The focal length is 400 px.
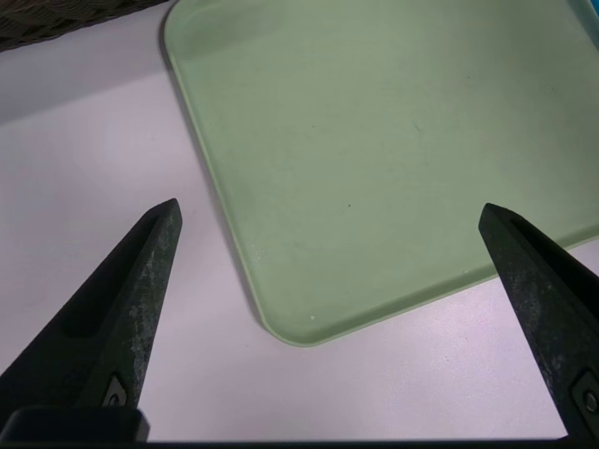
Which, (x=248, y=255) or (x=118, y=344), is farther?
(x=248, y=255)

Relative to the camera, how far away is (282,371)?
0.973ft

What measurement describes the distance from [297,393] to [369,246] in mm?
122

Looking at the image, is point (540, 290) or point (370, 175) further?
point (370, 175)

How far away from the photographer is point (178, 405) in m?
0.290

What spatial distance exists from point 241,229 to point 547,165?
0.806 ft

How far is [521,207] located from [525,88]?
0.095 m

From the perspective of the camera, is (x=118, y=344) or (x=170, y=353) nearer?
(x=118, y=344)

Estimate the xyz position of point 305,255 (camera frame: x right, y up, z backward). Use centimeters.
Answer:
(0.5, -2.3, -30.0)

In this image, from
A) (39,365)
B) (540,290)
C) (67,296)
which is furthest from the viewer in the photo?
(67,296)

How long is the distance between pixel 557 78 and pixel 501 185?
0.327 feet

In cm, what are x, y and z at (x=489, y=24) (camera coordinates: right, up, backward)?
(15.1, 15.8, -31.7)

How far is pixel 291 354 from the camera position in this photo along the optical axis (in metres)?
0.298

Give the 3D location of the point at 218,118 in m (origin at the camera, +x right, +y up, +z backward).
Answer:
(-0.060, 0.079, -0.298)

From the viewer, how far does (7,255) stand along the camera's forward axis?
28.4cm

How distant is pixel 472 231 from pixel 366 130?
0.113 meters

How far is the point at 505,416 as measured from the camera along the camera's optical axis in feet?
1.012

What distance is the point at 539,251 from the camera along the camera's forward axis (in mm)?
96

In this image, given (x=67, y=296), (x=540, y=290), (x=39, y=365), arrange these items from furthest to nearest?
(x=67, y=296) > (x=540, y=290) > (x=39, y=365)

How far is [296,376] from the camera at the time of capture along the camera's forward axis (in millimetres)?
297

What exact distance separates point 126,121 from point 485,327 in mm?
312

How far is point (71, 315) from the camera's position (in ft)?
0.254

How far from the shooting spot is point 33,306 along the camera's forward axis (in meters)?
0.284
